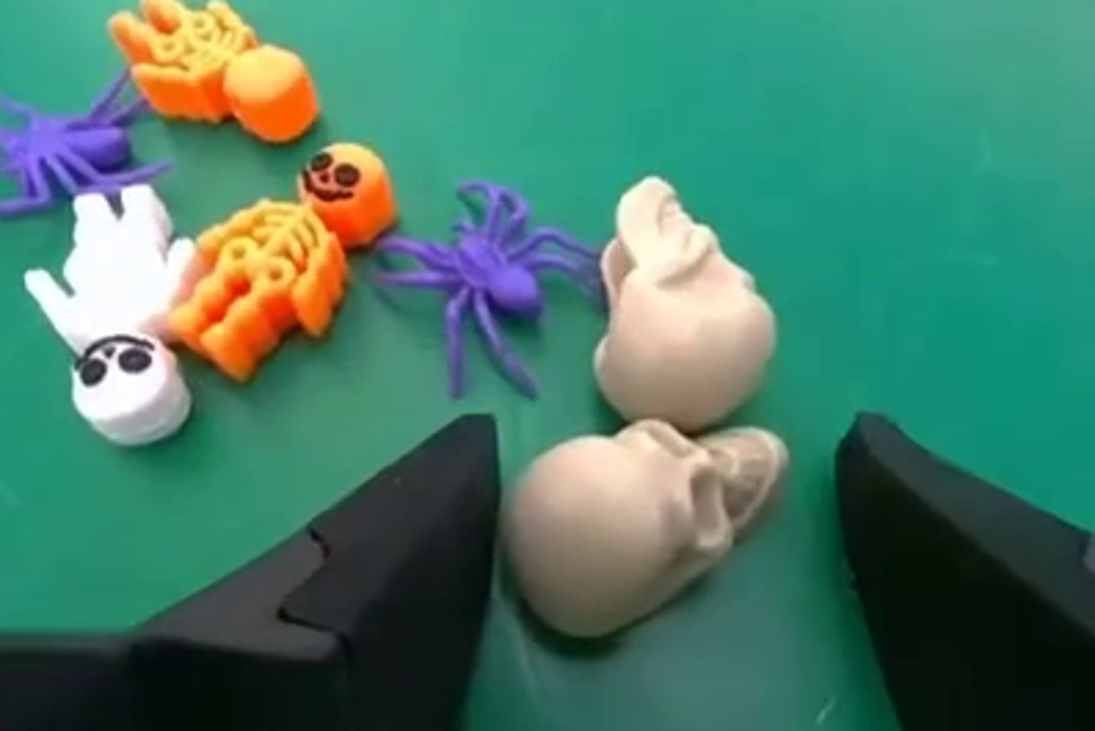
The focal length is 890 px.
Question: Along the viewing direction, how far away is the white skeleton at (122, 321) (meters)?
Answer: 0.110 meters

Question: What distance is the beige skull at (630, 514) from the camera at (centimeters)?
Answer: 9.0 centimeters

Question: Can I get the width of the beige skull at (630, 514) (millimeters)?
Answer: 19 millimeters

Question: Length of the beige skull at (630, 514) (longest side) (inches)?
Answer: 1.3 inches

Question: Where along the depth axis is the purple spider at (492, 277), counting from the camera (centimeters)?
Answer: 11.7 centimeters

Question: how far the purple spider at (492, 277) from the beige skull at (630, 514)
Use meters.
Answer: 0.040 meters

